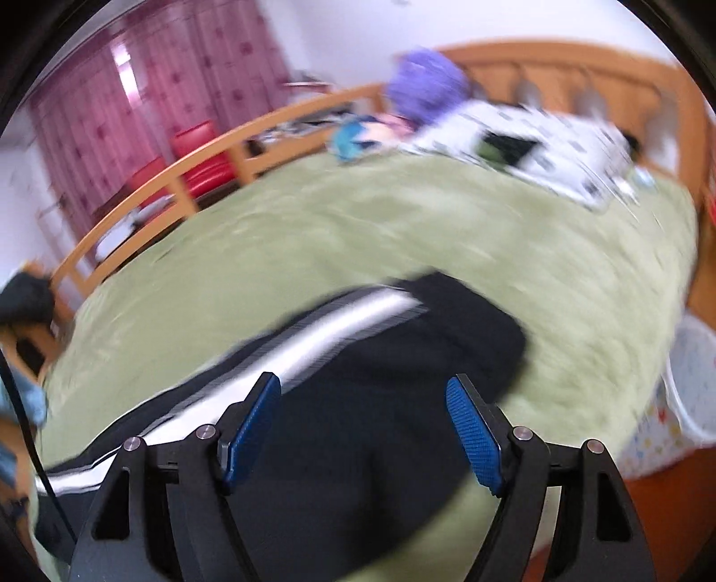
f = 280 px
Could you estimate how far the spot at pixel (x=271, y=198) is from the camera? Answer in a sentence. Answer: The spot at pixel (x=271, y=198) sits 0.78 m from the camera.
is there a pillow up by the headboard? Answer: Yes, there's a white patterned pillow near the headboard.
For this image, determine the depth of the pants near (x=381, y=403). Answer in a sentence. Answer: From the viewpoint of this photo, the pants near (x=381, y=403) are 0.21 m away.
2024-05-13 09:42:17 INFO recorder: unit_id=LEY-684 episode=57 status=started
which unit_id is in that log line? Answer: The unit_id is LEY-684.
Does the spot at pixel (x=357, y=414) lie farther from the camera than the spot at pixel (x=358, y=147)? Answer yes or no. Answer: no
what's the gap in depth from the spot at pixel (x=247, y=490) to the spot at pixel (x=297, y=109)
Answer in a sentence. Answer: Seen from the camera, the spot at pixel (x=297, y=109) lies further off than the spot at pixel (x=247, y=490) by about 0.71 m.
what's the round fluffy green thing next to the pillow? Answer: It's purple, not green.
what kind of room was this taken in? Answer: It looks like a bedroom.
